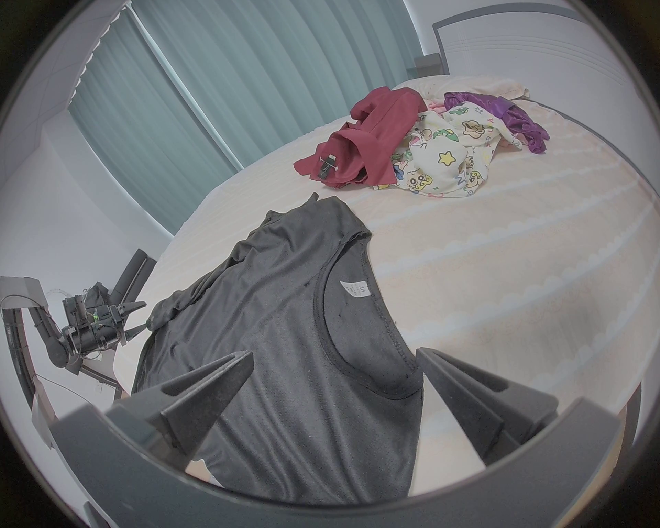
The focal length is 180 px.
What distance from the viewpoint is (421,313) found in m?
0.15

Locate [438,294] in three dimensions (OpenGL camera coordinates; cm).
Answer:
(10.2, -2.8, -15.0)

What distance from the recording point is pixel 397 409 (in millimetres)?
106

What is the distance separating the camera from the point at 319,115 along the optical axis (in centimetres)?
114.7

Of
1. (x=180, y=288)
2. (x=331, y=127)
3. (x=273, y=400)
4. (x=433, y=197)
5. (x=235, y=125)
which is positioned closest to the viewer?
(x=273, y=400)

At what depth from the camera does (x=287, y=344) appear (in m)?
0.18

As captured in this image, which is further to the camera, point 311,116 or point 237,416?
point 311,116

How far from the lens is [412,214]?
21.9cm

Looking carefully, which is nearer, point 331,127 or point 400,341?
point 400,341

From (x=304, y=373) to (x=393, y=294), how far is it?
117 mm

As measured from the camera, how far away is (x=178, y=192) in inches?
60.46

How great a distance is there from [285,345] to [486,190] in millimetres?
330

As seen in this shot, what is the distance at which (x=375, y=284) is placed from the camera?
18.4 cm

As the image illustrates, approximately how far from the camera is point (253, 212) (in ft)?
1.53

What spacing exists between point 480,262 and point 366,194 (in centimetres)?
20.2

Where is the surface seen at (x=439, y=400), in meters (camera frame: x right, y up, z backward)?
(0.083, -0.103, -0.099)

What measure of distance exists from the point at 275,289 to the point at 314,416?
0.16 metres

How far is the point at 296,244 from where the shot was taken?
272 millimetres

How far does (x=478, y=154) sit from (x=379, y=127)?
170mm

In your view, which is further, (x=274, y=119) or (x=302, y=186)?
(x=274, y=119)

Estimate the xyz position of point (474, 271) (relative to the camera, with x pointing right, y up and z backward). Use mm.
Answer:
(142, -7, -144)

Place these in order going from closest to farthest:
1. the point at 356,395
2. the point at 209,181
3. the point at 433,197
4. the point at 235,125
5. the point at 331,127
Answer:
the point at 356,395 < the point at 433,197 < the point at 331,127 < the point at 235,125 < the point at 209,181

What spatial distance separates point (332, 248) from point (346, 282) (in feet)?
0.19
